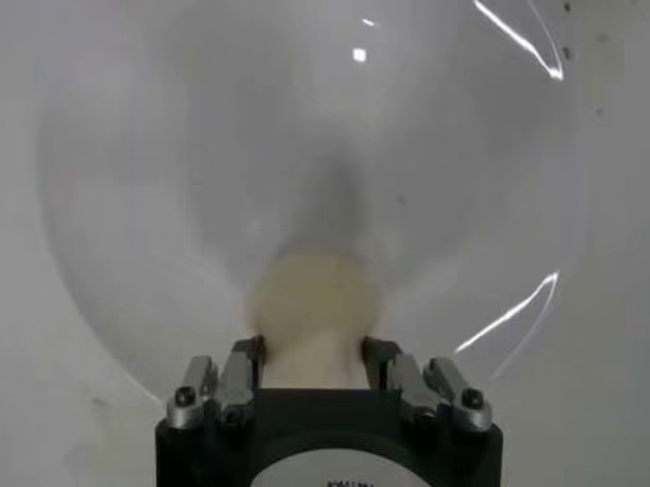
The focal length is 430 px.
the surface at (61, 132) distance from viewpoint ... 22.9 cm
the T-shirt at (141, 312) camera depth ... T-shirt not visible
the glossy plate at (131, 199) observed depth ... 24.5 cm
